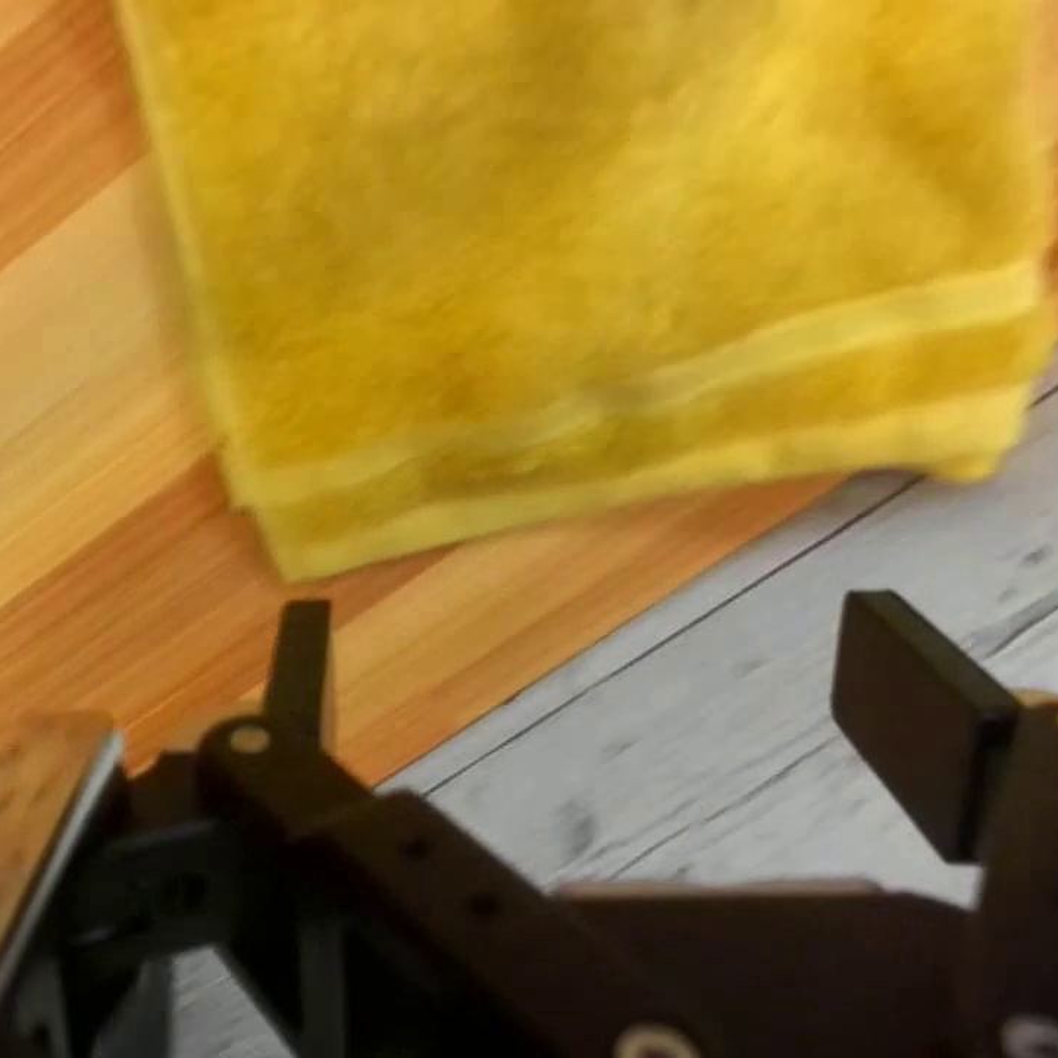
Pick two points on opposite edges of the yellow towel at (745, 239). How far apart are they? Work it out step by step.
True span: about 18.5 cm
Endpoints: (193, 291), (1048, 211)
Span in the image = sqrt((1048 - 193)^2 + (291 - 211)^2) = 859 px
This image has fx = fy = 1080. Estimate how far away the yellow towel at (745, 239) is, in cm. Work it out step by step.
Distance from the camera = focal length * true span / span in the image = 1080 * 18.5 / 859 = 23.3 cm
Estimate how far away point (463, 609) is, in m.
0.275
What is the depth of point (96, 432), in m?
0.247
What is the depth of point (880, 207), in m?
0.232
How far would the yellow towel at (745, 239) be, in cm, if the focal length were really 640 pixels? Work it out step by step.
Distance from the camera = focal length * true span / span in the image = 640 * 18.5 / 859 = 13.8 cm
